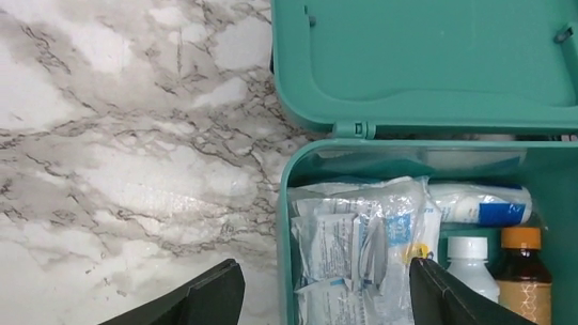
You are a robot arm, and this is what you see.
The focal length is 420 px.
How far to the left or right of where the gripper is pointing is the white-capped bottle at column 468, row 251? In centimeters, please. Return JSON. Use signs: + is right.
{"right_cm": 9.6}
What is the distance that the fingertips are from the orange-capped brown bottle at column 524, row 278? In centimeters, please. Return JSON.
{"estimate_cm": 20.8}
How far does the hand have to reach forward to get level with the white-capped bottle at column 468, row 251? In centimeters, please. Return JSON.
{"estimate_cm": 9.0}
